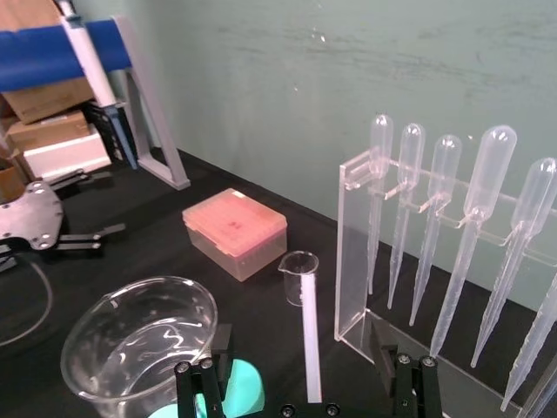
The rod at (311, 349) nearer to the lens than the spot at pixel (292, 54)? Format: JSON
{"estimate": true}
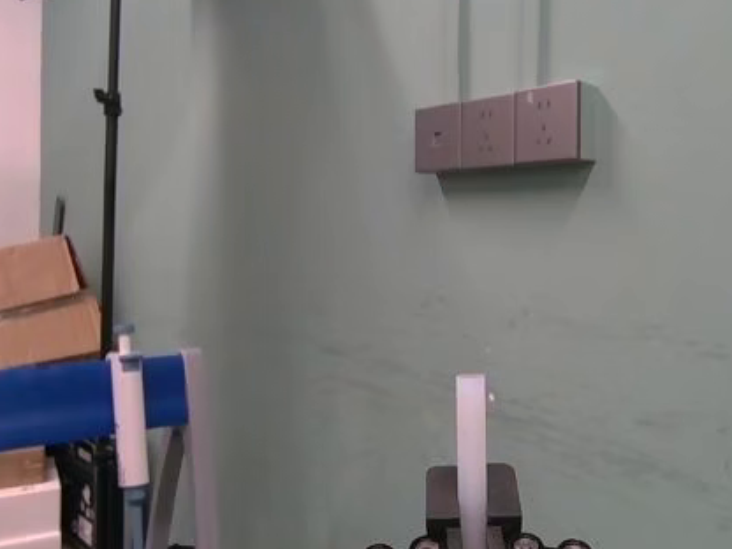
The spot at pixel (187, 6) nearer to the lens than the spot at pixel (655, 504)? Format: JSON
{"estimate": false}
